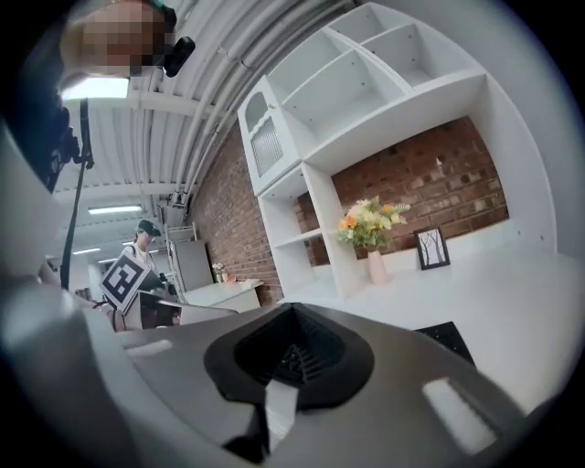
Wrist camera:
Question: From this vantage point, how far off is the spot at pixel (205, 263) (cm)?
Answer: The spot at pixel (205, 263) sits about 204 centimetres away.

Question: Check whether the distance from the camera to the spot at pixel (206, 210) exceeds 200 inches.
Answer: no

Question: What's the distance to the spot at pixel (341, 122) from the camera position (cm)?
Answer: About 54 centimetres.

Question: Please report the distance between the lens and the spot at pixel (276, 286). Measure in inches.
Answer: Close to 43 inches.

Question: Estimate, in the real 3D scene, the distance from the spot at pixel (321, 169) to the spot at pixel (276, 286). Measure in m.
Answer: Roughly 0.94 metres in a straight line.

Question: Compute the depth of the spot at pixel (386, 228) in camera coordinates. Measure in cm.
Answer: That's 37 centimetres.

